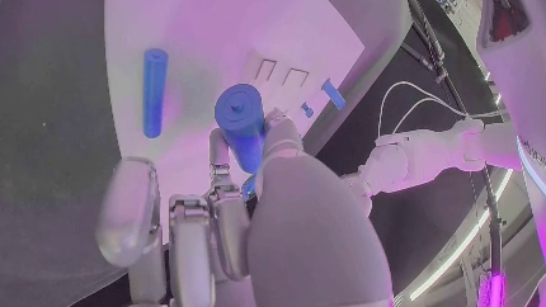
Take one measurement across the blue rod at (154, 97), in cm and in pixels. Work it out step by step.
Physical size ≈ 4.9 cm
Edge pixels: (153, 137), (156, 49)
Size in pixels = √((156 − 153)² + (137 − 49)²) = 88 px
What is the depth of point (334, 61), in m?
0.23
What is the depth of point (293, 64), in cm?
18.0
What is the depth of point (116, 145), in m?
0.11
